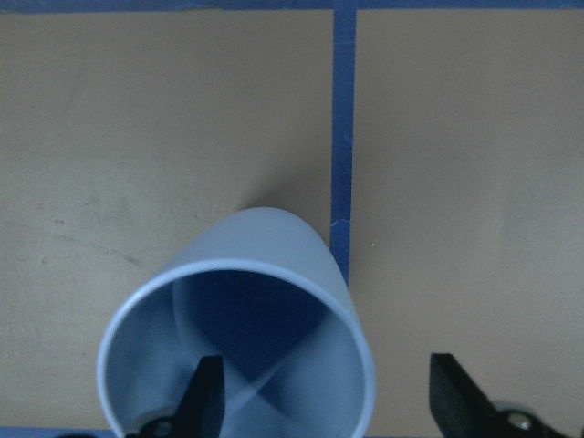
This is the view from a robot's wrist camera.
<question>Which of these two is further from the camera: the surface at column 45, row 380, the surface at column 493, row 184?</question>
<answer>The surface at column 45, row 380</answer>
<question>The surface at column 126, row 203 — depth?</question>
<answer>8.3 inches</answer>
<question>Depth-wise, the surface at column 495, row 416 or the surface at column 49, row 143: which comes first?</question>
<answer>The surface at column 495, row 416</answer>
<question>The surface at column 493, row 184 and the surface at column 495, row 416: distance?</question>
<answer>4.9 inches</answer>
